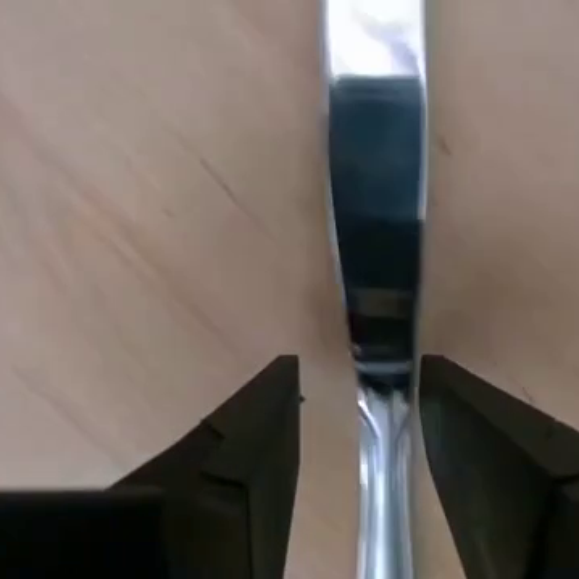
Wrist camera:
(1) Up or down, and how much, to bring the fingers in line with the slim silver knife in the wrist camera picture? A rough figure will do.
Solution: Up: 62 millimeters.
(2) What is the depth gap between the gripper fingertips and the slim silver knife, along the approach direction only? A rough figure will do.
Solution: About 9 millimeters.
